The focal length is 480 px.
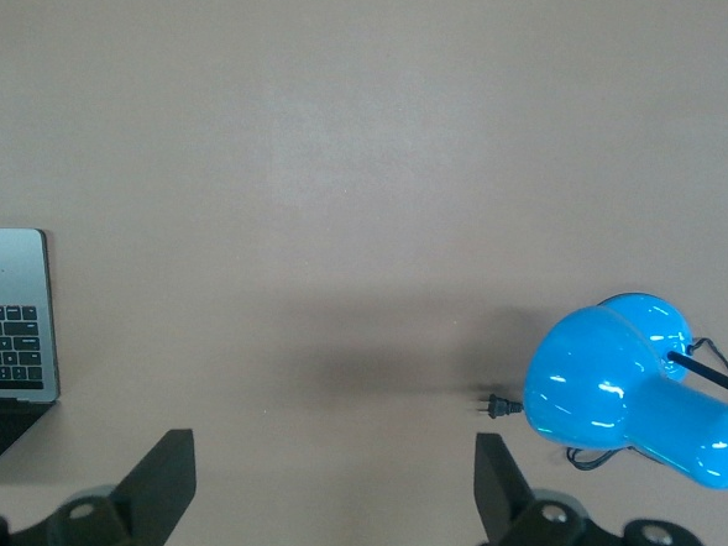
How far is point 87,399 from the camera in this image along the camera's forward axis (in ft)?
1.944

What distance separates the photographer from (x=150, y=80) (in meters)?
0.536

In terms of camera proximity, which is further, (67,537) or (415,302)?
(415,302)

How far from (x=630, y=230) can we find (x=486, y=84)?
0.239 meters

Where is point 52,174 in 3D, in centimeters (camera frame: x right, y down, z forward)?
(-36.0, -11.4, 55.3)

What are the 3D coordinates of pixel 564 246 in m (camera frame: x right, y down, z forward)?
(0.235, -0.031, 0.555)

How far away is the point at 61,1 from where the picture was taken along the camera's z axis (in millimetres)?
526

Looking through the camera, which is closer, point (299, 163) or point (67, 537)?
point (67, 537)

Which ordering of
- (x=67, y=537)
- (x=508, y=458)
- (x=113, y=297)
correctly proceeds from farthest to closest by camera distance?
(x=113, y=297) > (x=508, y=458) > (x=67, y=537)

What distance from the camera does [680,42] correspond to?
0.520 m

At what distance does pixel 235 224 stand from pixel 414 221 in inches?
8.19

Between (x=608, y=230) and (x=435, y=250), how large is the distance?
20.4 centimetres

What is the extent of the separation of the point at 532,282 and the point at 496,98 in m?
0.216

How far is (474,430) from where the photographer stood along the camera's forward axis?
1.937 feet

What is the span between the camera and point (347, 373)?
0.582 metres

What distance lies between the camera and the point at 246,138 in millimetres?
544

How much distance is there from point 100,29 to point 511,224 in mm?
511

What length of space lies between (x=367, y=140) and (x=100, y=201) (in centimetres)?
31.8

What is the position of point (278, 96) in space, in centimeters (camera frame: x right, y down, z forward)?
(-9.6, -19.8, 53.6)

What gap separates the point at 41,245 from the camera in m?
0.555

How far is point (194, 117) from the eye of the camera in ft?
1.776

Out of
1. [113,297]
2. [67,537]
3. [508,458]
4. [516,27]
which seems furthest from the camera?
[113,297]
